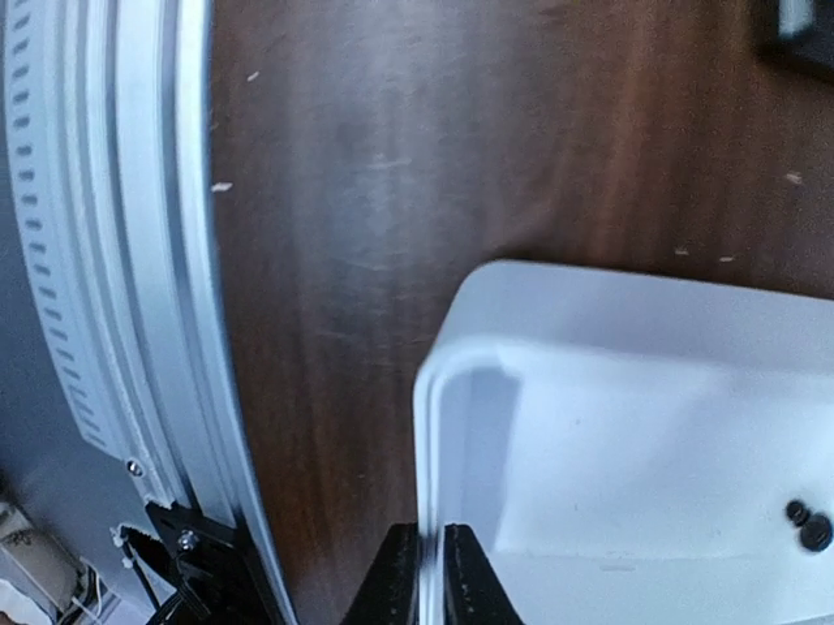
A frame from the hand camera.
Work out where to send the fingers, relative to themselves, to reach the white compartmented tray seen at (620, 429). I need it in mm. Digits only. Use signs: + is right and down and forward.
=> [52, -12, 26]
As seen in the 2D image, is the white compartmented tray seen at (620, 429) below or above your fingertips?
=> above
